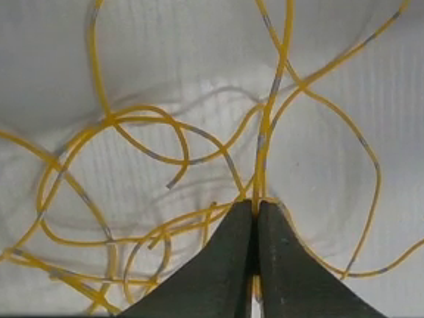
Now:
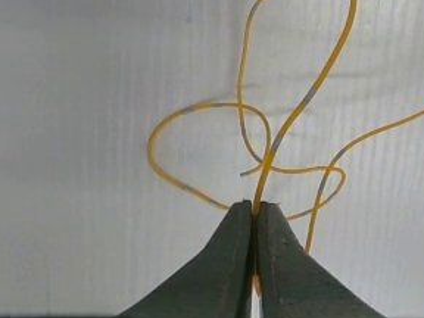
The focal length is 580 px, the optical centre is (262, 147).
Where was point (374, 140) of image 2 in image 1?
out of view
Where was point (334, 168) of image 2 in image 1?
out of view
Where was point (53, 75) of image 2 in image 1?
out of view
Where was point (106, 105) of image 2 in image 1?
out of view
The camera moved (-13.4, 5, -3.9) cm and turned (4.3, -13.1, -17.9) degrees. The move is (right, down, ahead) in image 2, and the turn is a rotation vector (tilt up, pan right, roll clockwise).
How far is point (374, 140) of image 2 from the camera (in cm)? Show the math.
Match in image 1: out of view, so can't triangulate
Estimated depth ≈ 23.5 cm
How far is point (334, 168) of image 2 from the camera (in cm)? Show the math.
Match in image 1: out of view, so can't triangulate
Estimated depth ≈ 23.9 cm
